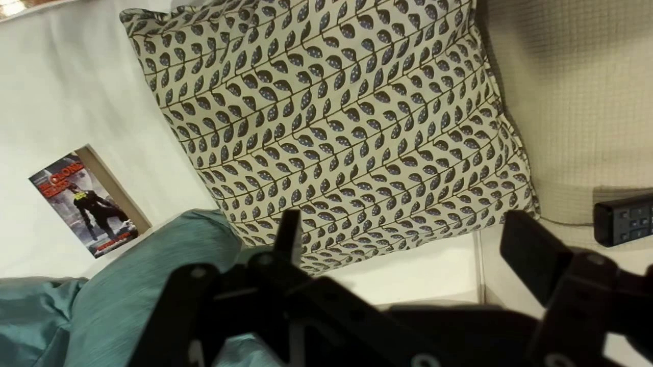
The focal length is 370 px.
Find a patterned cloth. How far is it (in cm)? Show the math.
Location: (329, 101)
Edge pixels: (185, 150), (489, 71)
Apparent span = sqrt((489 - 185)^2 + (150 - 71)^2) = 314 px
True span ≈ 40.0 cm
Depth = focal length * true span / apparent span = 370 * 40.0 / 314 = 47.1 cm
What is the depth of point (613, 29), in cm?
40.4
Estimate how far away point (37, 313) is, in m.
0.659
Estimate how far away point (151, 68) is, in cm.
44.7
